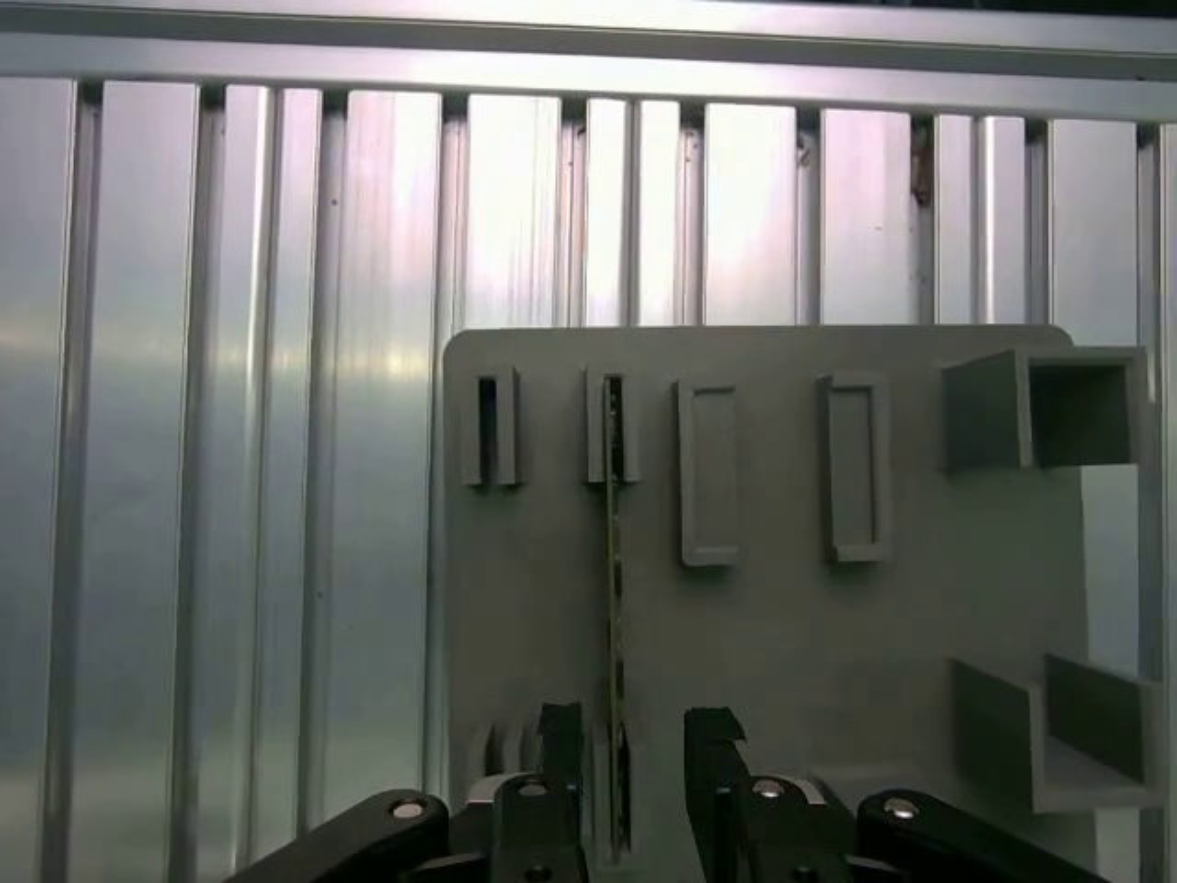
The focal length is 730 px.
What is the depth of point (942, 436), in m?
0.234
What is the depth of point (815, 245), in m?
0.245
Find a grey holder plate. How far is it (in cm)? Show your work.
Pixel: (815, 569)
Opposite edges: (445, 605), (1084, 600)
Size in the image = sqrt((1084 - 445)^2 + (605 - 600)^2) = 639 px
Real size: about 20.6 cm
Depth = focal length * real size / size in the image = 730 * 20.6 / 639 = 23.5 cm
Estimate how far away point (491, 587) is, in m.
0.228
